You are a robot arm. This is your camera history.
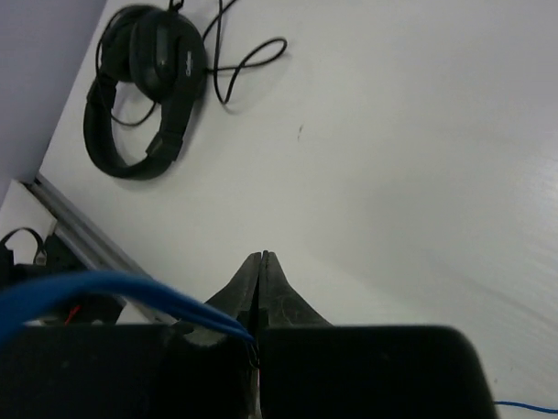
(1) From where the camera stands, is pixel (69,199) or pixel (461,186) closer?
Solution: pixel (461,186)
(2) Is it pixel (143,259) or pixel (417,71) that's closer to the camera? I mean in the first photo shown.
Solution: pixel (417,71)
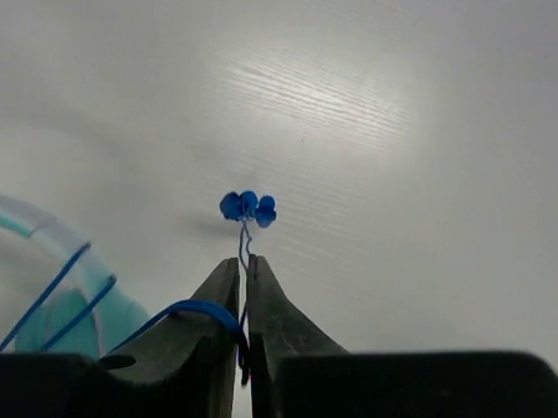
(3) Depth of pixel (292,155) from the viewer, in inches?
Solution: 15.0 inches
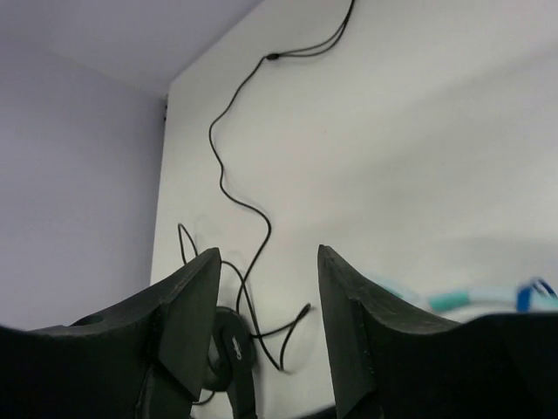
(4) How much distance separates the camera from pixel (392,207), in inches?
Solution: 11.8 inches
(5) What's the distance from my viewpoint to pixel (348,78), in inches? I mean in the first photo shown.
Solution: 11.1 inches
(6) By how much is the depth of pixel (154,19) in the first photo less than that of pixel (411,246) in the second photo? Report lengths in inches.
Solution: 2.9 inches
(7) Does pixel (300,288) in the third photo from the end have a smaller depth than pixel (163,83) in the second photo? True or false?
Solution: true
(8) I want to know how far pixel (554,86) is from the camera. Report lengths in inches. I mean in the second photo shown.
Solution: 16.5 inches
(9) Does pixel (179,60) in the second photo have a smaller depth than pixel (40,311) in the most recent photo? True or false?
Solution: true
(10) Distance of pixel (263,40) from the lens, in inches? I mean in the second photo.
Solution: 14.8 inches
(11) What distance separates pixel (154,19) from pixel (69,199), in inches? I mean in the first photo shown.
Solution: 11.1 inches
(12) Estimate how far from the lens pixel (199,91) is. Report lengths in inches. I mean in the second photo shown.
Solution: 14.5 inches
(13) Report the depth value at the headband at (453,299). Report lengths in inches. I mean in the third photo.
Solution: 9.8 inches
